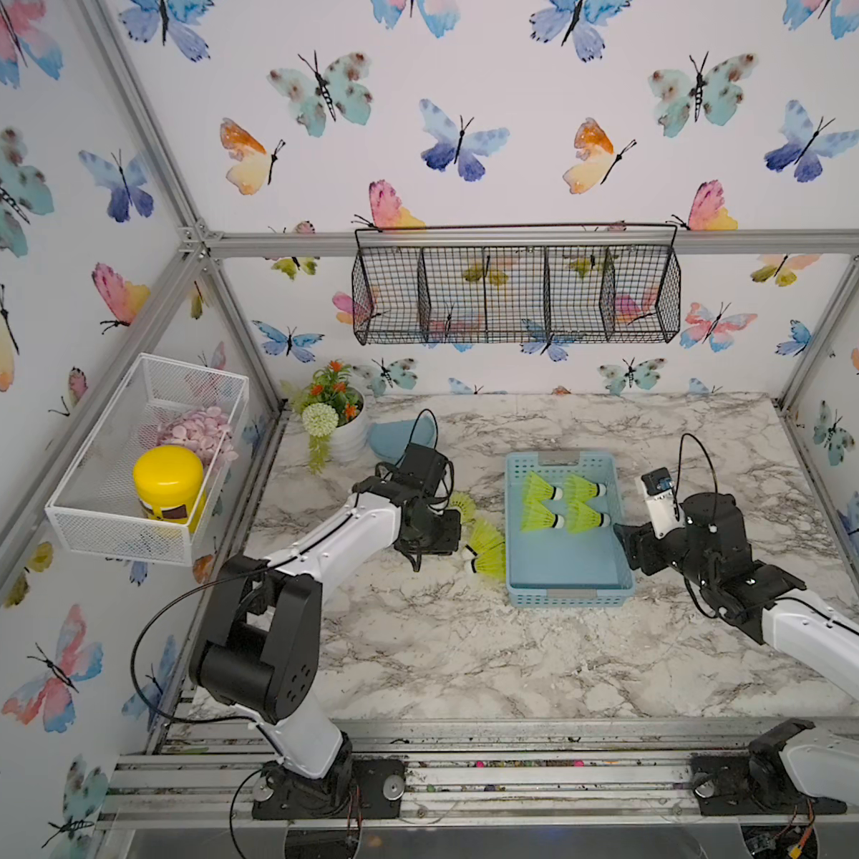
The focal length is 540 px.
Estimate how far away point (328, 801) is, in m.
0.680
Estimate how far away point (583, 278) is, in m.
0.997
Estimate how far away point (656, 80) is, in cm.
78.9
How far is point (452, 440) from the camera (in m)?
1.167
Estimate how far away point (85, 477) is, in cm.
64.9
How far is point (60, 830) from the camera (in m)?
0.673
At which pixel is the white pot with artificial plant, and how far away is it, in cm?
(332, 409), 102.5 cm
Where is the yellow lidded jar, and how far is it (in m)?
(169, 479), 0.642 m
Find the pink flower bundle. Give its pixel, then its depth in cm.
(207, 430), 70.4 cm
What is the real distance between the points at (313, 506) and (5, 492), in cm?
49.3
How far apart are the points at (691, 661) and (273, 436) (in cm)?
97.2
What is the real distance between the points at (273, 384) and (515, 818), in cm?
96.0
